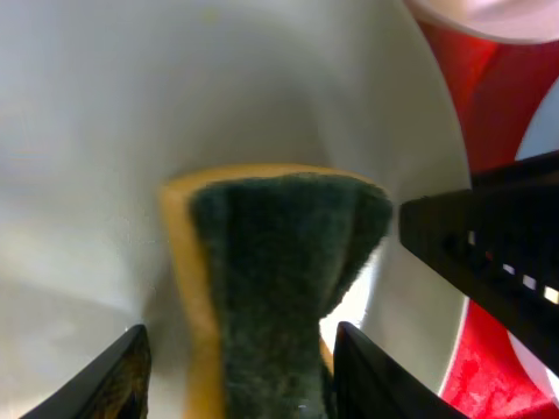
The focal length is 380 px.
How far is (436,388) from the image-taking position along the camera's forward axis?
12.5 cm

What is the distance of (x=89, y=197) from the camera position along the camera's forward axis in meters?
0.088

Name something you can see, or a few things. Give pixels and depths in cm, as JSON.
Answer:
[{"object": "sponge", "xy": [277, 268], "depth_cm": 7.8}]

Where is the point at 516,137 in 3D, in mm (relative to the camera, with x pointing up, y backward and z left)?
(28, -155, -91)

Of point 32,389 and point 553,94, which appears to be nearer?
point 32,389

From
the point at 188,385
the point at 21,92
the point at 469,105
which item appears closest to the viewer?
the point at 21,92

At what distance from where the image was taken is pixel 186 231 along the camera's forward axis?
0.245ft

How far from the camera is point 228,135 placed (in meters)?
0.102

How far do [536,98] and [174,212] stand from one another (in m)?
0.152

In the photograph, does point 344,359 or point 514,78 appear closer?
point 344,359

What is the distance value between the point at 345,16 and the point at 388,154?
0.043 meters

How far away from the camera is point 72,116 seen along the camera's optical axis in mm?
84

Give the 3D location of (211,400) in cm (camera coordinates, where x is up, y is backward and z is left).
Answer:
(-4.5, -8.7, 1.6)

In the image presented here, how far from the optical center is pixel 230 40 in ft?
0.326

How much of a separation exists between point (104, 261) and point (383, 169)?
0.087 metres

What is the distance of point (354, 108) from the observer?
0.383ft

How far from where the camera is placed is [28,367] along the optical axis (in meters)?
0.085

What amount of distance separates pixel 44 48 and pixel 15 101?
0.014 metres
